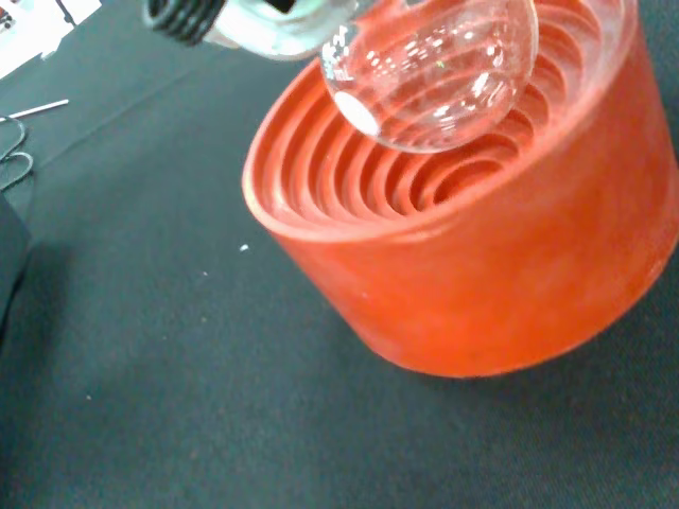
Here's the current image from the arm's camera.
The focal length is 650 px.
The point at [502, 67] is 4 centimetres above the work surface.
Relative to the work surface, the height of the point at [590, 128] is 5 centimetres.
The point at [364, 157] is 3 centimetres above the work surface.
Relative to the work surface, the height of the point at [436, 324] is 2 centimetres.
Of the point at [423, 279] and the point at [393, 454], the point at [423, 279] is higher.
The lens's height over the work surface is 12 centimetres.
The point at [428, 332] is 2 centimetres above the work surface.
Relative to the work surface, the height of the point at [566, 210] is 4 centimetres.
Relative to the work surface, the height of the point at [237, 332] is 0 centimetres.
